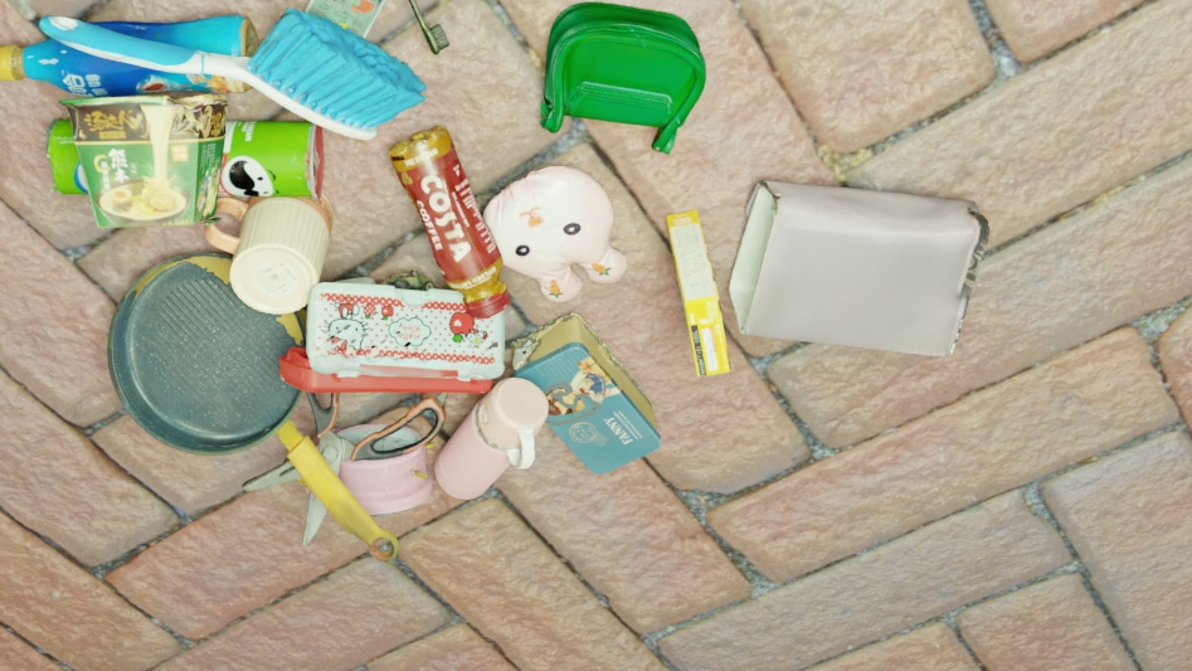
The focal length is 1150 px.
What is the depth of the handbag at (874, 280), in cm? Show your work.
Edge pixels: (738, 255), (974, 281)
Actual size ≈ 21.7 cm
Size in pixels = √((974 - 738)² + (281 - 255)²) = 237 px
Depth = focal length · actual size / size in pixels = 1150 · 21.7 / 237 = 105.3 cm
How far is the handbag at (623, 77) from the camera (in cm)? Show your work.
Edge pixels: (546, 55), (704, 86)
Actual size ≈ 13.6 cm
Size in pixels = √((704 - 546)² + (86 - 55)²) = 161 px
Depth = focal length · actual size / size in pixels = 1150 · 13.6 / 161 = 97.1 cm
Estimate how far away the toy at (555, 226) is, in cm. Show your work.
Edge pixels: (528, 173), (579, 294)
Actual size ≈ 12.2 cm
Size in pixels = √((579 - 528)² + (294 - 173)²) = 131 px
Depth = focal length · actual size / size in pixels = 1150 · 12.2 / 131 = 107.1 cm
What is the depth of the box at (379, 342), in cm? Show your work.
Edge pixels: (280, 359), (504, 358)
Actual size ≈ 20.7 cm
Size in pixels = √((504 - 280)² + (359 - 358)²) = 224 px
Depth = focal length · actual size / size in pixels = 1150 · 20.7 / 224 = 106.3 cm
